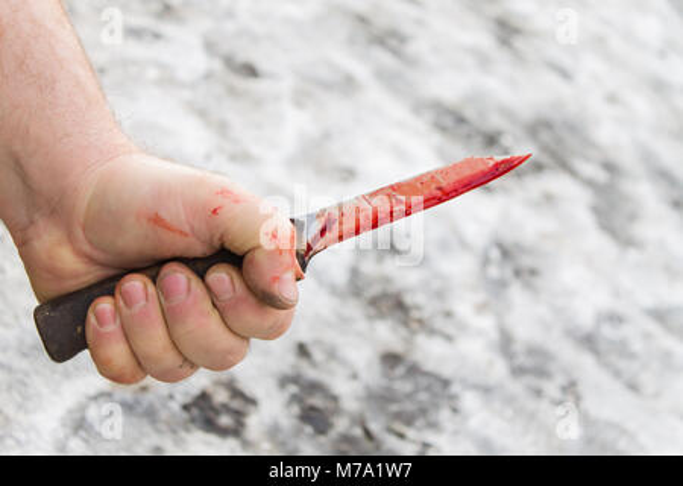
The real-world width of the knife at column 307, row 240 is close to 2 cm.
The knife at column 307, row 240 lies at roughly 46 cm from the camera.
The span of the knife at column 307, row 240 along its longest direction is 22 cm.
